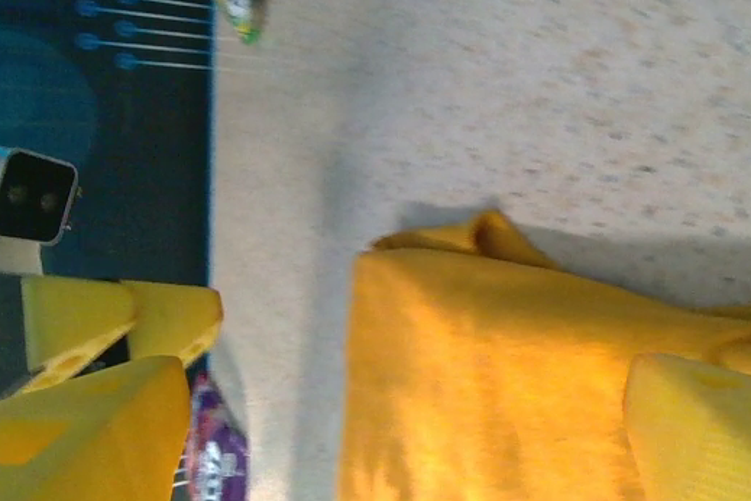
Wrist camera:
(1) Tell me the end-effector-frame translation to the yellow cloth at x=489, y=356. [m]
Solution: 0.027 to the right, 0.055 down, 0.063 forward
